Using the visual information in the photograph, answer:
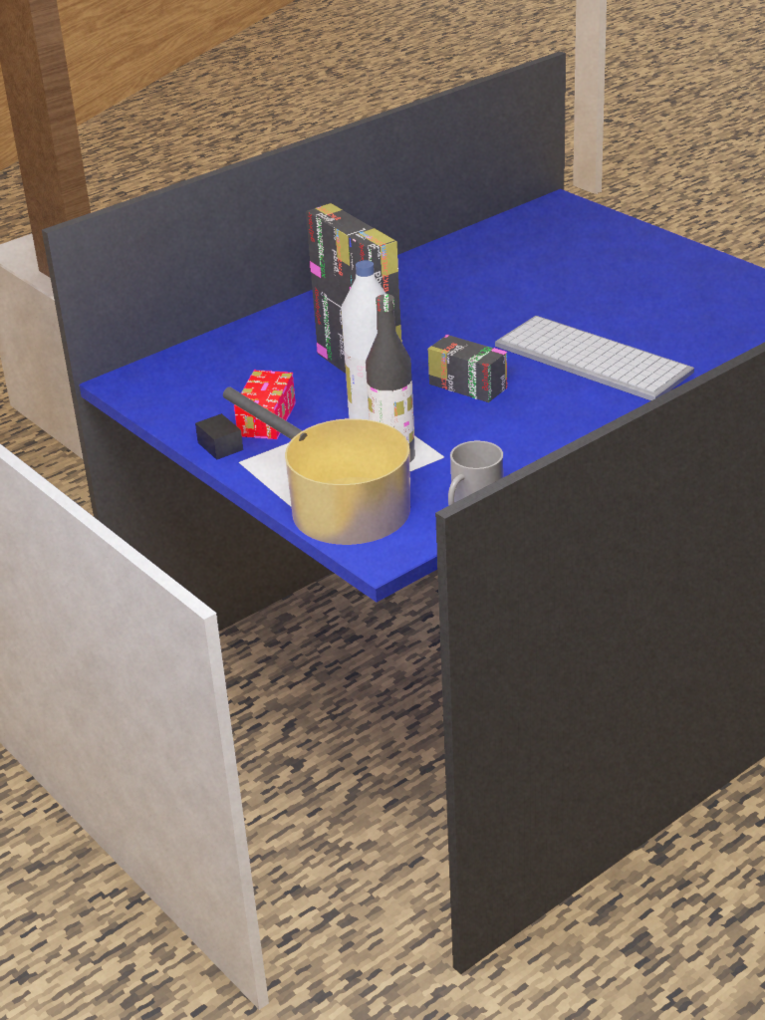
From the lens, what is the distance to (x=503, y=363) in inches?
115.44

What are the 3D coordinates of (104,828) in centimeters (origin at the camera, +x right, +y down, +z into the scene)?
(-51.3, 58.6, 299.9)

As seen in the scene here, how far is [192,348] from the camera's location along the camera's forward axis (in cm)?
316.3

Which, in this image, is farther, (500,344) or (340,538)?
(500,344)

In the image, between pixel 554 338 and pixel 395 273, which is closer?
pixel 395 273

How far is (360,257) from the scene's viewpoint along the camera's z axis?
284.3 centimetres

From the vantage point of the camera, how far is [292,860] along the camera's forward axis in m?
3.01

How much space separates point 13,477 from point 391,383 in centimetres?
63.4

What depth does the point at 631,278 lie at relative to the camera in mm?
3317

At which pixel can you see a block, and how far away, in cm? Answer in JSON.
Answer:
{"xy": [219, 436], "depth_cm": 280.2}

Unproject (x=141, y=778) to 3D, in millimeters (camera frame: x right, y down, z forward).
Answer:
(-403, 450, 2728)

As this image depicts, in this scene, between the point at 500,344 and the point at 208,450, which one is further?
the point at 500,344

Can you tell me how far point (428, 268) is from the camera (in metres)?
3.40

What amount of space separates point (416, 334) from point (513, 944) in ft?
3.80

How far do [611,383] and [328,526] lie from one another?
26.67 inches

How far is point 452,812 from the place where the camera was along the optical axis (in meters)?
2.56

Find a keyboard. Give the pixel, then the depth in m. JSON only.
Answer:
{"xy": [595, 358], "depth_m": 3.015}

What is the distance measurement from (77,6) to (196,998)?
14.253 feet

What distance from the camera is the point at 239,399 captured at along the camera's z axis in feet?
8.90
